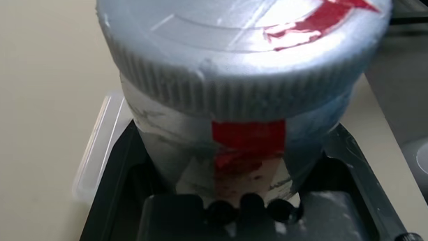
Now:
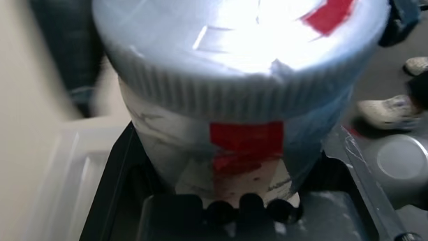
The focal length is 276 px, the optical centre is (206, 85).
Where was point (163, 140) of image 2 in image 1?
on the gripper
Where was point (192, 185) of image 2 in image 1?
on the gripper
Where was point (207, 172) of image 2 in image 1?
on the gripper
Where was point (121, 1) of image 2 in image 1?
moved
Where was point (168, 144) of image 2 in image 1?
on the gripper
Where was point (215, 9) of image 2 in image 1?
moved
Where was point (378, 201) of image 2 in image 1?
on the gripper
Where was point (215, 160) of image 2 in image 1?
on the gripper
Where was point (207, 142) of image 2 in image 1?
on the gripper
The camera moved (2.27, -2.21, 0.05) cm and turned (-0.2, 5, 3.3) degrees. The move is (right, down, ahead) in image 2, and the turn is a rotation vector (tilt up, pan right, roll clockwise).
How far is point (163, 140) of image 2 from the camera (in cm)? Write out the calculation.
Match in image 1: it moves with the camera, so can't triangulate
Depth by eye ~ 6.6 cm
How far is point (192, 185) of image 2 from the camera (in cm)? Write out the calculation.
Match in image 1: it moves with the camera, so can't triangulate
Depth by eye ~ 7.7 cm
